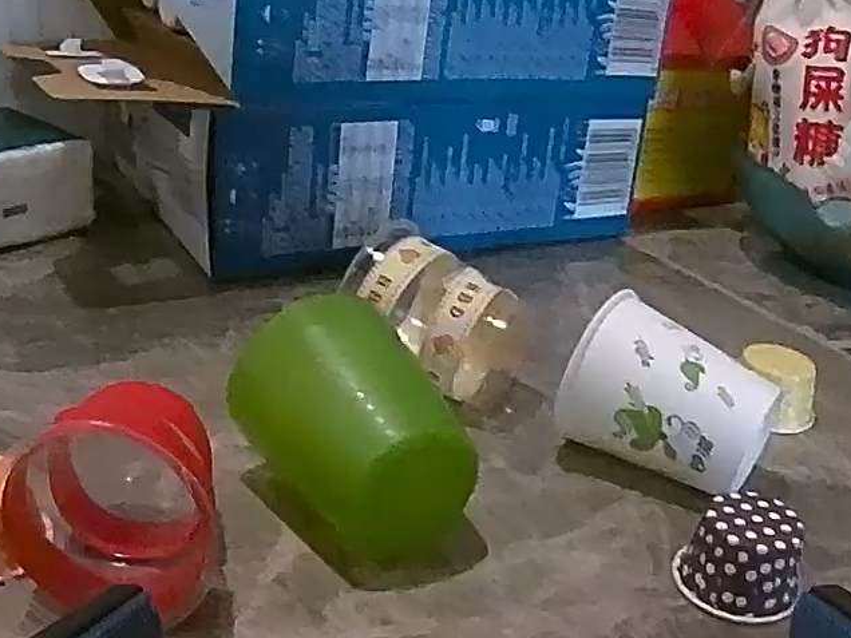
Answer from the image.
Prompt: Camera stays still; the dark dotted small cup near column 741, row 554 moves. Right or left to be horizontally centred?
Response: Left

Prompt: Answer down or up: on screen, which way is the white drawstring bag near column 824, row 75 from the green cup near column 353, row 442?
Response: Up

Prompt: Judging by the photo, is the white printed paper cup near column 661, row 387 more to the left or more to the right than the green cup near column 353, row 442?
Response: Right

Prompt: Is the dark dotted small cup near column 741, row 554 down or up from the white drawstring bag near column 824, row 75 as it appears in the image?
Response: Down

Prompt: Assess: is the white printed paper cup near column 661, row 387 narrow enough for a finger spread of 100 mm? (Y/N)
Response: Y

Prompt: In the image, is the white printed paper cup near column 661, row 387 down or up with respect to the red cup near column 111, row 510?
Response: Up

